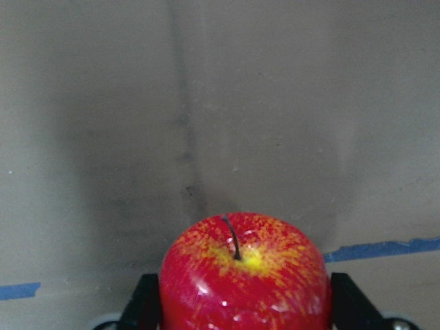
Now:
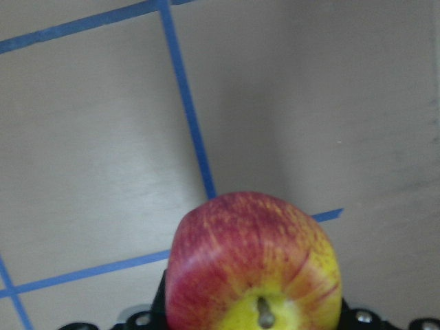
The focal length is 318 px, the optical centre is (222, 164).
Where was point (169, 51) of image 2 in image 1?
out of view
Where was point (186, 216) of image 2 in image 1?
moved
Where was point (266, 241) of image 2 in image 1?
moved
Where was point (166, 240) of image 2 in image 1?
out of view
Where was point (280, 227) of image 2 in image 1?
moved
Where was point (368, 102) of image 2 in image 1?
[28, 107]
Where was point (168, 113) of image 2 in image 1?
out of view
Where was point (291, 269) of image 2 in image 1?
moved
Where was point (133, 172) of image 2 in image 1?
out of view
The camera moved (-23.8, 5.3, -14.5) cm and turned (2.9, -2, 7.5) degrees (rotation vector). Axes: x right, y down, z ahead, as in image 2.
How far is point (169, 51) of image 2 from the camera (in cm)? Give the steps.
Same point in image 1: out of view, so can't triangulate
Depth ≈ 29.5 cm
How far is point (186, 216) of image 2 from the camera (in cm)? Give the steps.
Same point in image 1: it moved, so can't triangulate
Depth ≈ 14.2 cm
